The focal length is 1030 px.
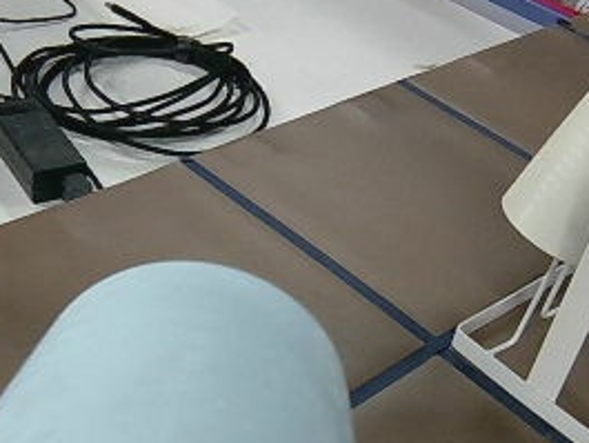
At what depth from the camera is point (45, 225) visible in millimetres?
654

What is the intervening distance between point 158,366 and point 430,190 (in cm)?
62.8

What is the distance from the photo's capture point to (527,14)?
120.7 centimetres

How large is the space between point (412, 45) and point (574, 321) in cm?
62.8

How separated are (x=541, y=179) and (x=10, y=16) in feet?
2.141

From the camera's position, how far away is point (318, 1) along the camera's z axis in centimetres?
118.0

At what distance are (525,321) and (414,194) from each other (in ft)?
0.537

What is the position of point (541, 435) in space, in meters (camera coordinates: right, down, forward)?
(0.139, 0.120, 0.575)

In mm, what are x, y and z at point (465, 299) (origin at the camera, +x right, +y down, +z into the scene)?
(111, 50, 664)

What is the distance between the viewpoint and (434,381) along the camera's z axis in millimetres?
595

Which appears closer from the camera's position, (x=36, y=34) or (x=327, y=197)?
(x=327, y=197)

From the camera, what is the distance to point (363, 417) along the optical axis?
56.6 cm

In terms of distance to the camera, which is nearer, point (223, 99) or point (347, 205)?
point (347, 205)

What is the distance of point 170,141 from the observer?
89.2 cm

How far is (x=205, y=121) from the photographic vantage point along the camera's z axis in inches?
36.10

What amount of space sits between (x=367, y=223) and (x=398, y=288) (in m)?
0.068

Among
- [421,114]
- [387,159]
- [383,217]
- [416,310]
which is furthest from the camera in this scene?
[421,114]

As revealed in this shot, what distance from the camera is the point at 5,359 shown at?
55.7 centimetres

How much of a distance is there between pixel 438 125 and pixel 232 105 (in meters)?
0.207

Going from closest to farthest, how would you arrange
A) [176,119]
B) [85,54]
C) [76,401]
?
[76,401]
[176,119]
[85,54]

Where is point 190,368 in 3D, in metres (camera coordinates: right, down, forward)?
(-0.015, 0.021, 0.145)

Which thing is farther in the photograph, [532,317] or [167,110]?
[167,110]

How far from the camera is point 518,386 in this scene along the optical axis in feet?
1.934
